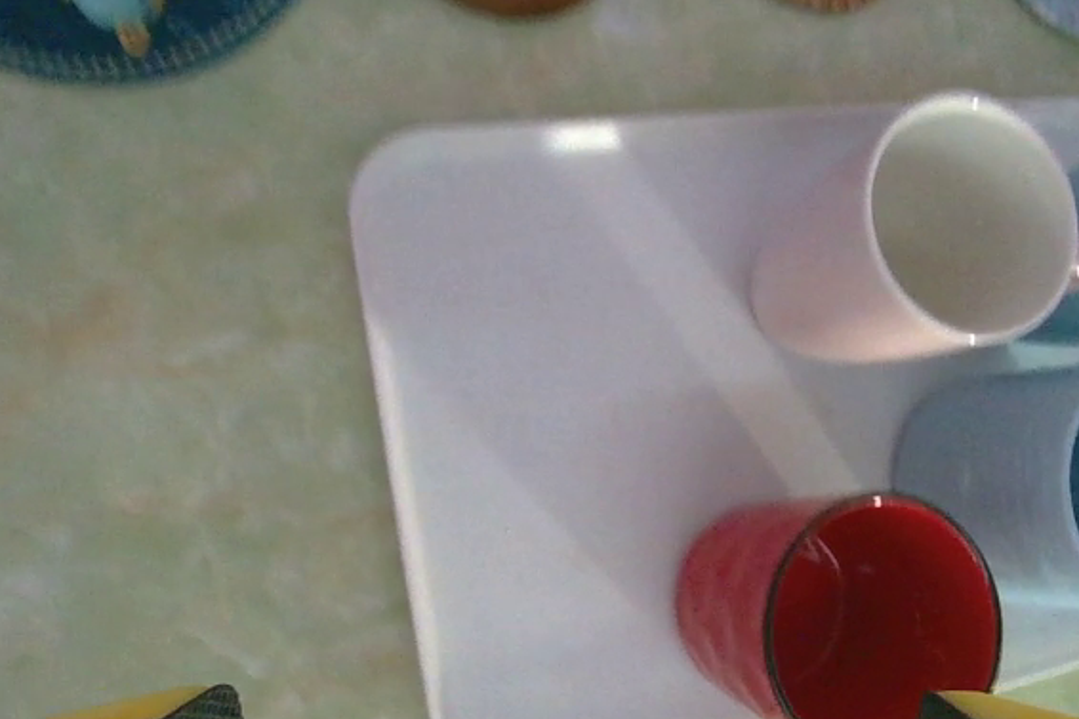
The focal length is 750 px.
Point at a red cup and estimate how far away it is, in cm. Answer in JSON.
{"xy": [828, 613], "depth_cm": 31.6}
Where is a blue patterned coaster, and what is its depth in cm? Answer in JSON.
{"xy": [58, 35], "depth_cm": 27.1}
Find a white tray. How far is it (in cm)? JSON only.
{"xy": [588, 397], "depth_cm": 30.9}
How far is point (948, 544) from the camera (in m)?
0.254
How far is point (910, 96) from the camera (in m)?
0.360
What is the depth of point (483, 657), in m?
0.291
